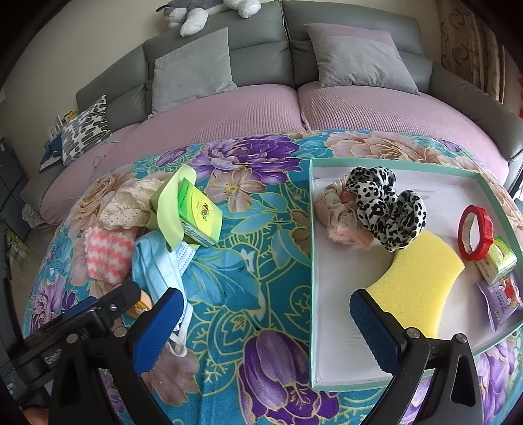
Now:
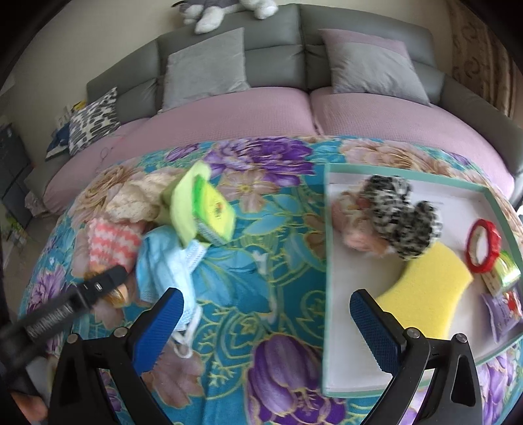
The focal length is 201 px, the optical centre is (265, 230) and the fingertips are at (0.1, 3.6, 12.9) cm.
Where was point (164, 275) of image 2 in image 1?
[156, 278]
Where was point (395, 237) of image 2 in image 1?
[380, 229]
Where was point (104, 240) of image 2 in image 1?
[100, 248]
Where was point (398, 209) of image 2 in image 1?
[381, 200]
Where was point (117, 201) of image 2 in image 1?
[110, 209]
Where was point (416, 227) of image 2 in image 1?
[401, 217]
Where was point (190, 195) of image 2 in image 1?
[176, 198]
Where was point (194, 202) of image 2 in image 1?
[180, 206]
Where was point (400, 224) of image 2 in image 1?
[385, 215]
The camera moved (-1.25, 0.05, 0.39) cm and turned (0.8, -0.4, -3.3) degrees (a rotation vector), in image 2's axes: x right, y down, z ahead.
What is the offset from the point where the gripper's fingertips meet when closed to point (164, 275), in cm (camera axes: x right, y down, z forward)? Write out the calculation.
Match in image 1: (156, 278)
Lens distortion: too large to triangulate
Depth by eye ≈ 15.3 cm
Right of the camera ≈ -8.6 cm
Down from the camera ≈ 3.8 cm
Offset = (right, down, depth) - fingertips = (-8.6, 3.8, 15.3) - (0.1, 3.6, 12.9) = (-8.7, 0.2, 2.4) cm
Between the fingers? no
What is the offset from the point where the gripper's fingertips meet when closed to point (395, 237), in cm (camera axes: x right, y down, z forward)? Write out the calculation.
Match in image 1: (380, 229)
Lens distortion: too large to triangulate
Depth by eye ≈ 13.6 cm
Right of the camera ≈ 10.4 cm
Down from the camera ≈ 0.5 cm
Offset = (right, down, depth) - fingertips = (10.4, 0.5, 13.6) - (0.1, 3.6, 12.9) = (10.3, -3.1, 0.7) cm
Between the fingers? no
